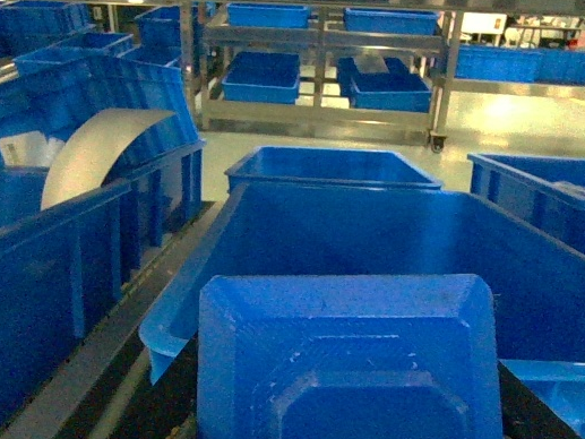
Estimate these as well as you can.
Question: How much distance separates the camera from the white sheet at (x=94, y=151)?
Answer: 57.3 cm

Question: For the spot at pixel (x=112, y=291) and the spot at pixel (x=0, y=256), whose distance to the camera is larger?
Answer: The spot at pixel (x=112, y=291)

Question: Can you tell if the spot at pixel (x=92, y=233) is more than 20 cm away from the camera?
Answer: Yes

Question: Less than 100 cm between the lens and the spot at pixel (x=22, y=106)?
Answer: Yes

